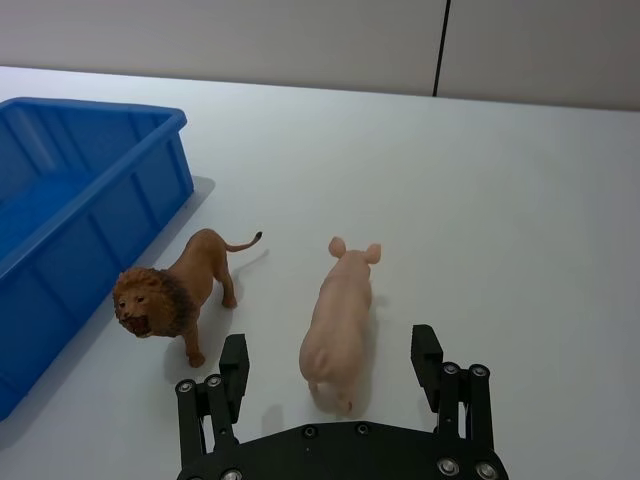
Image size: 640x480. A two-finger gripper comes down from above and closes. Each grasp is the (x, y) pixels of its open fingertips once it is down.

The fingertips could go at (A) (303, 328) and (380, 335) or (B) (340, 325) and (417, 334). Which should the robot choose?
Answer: A

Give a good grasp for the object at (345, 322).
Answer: [[302, 315], [388, 327]]

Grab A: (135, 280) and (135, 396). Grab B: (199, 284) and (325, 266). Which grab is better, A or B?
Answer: A

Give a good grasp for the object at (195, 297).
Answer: [[169, 262], [260, 283]]

